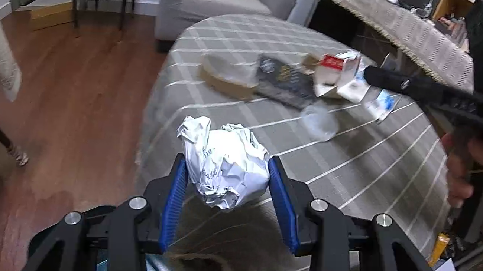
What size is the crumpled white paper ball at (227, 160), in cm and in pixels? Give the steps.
Actual size ≈ 5.1 cm
Edges: (205, 116), (247, 201)
Apparent size = √((247 − 205)² + (201 − 116)²) = 95 px
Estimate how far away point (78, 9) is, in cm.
142.9
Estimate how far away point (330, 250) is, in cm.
5.4
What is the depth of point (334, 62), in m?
0.27
